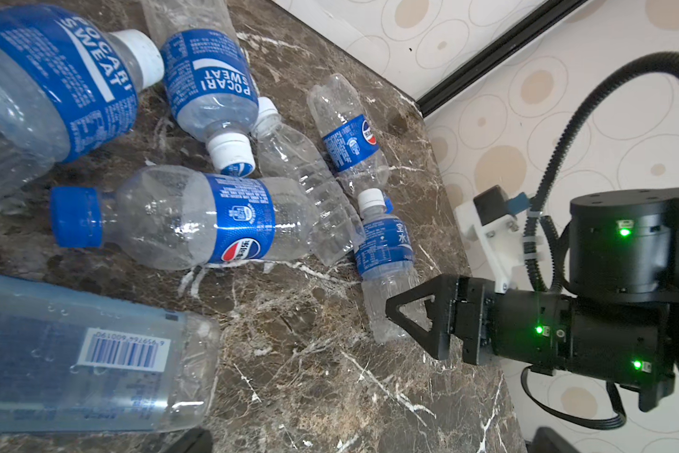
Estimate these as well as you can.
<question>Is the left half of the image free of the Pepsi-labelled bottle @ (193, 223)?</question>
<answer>No.</answer>
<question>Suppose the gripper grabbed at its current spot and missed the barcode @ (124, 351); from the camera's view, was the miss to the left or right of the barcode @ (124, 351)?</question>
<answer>Right.</answer>
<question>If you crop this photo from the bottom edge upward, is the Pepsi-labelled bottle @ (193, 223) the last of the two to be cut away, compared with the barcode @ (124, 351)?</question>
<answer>Yes.</answer>
